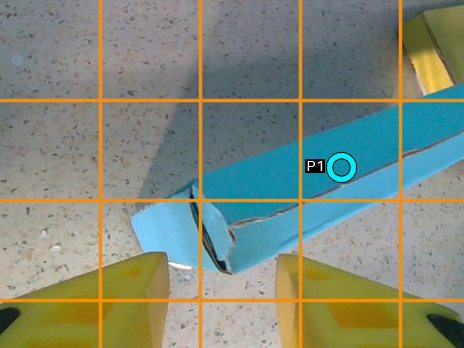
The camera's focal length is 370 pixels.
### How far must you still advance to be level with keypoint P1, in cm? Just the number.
3.8

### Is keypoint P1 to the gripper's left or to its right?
right

